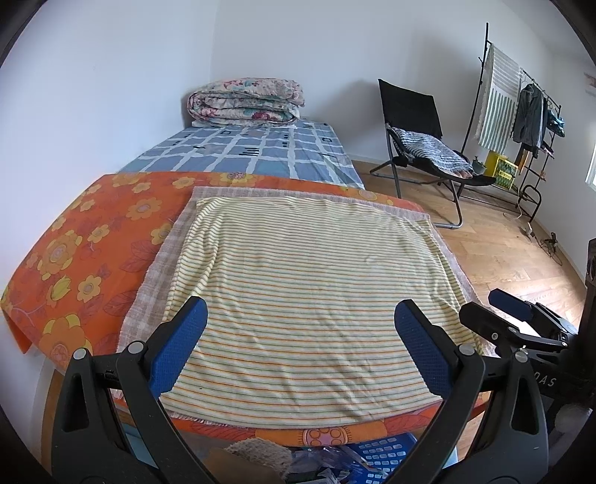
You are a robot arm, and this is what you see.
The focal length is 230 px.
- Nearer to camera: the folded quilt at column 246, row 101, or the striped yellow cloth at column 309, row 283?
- The striped yellow cloth.
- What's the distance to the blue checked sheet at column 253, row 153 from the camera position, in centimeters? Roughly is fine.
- 90 centimeters.
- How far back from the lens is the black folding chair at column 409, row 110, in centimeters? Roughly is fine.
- 139 centimeters.
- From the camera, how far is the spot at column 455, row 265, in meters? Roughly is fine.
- 0.46 meters.
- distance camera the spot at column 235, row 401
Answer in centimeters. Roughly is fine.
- 21 centimeters.
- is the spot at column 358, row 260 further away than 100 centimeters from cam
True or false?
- False.
